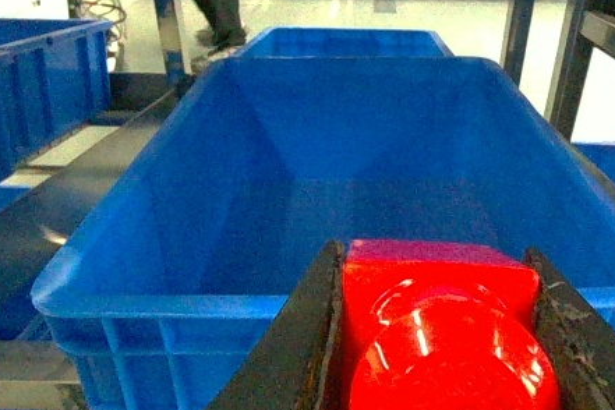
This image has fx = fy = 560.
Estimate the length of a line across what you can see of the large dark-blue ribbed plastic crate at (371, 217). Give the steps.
Actual size: about 34.4 cm
Edges: (33, 299), (584, 166)
Apparent size = sqrt((584 - 33)^2 + (299 - 166)^2) = 567 px
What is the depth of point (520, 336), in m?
0.072
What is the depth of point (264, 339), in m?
0.074
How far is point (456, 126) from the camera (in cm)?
68.8
